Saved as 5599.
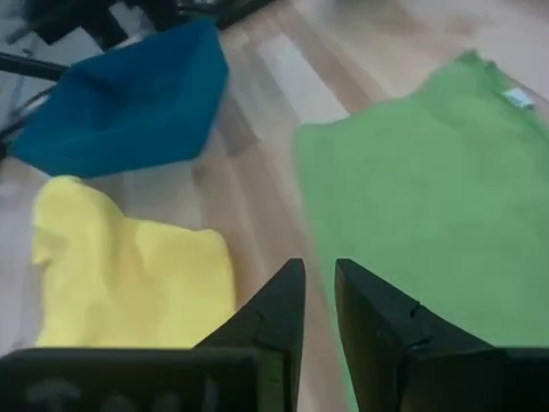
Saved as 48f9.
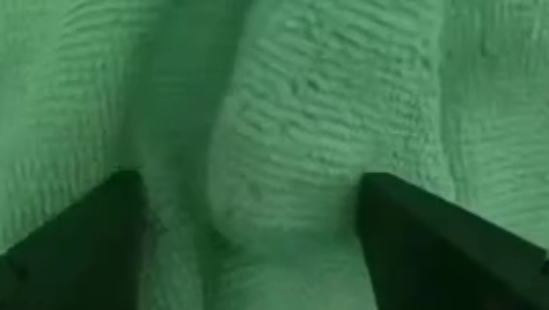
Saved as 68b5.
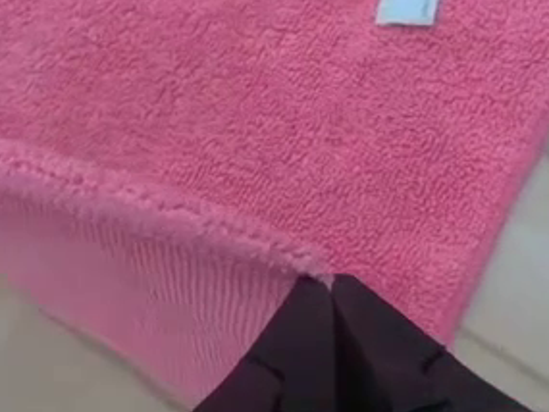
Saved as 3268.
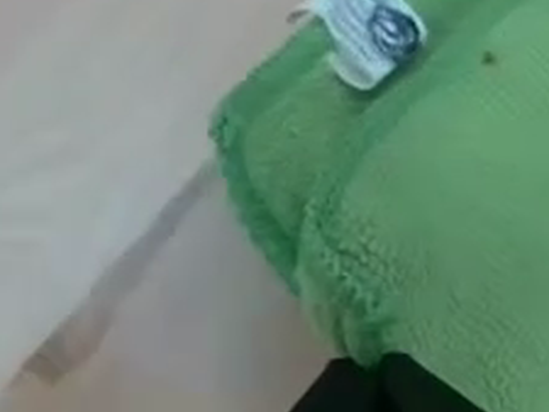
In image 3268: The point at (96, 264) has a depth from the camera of 165 mm.
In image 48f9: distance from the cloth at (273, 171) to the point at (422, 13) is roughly 33 mm
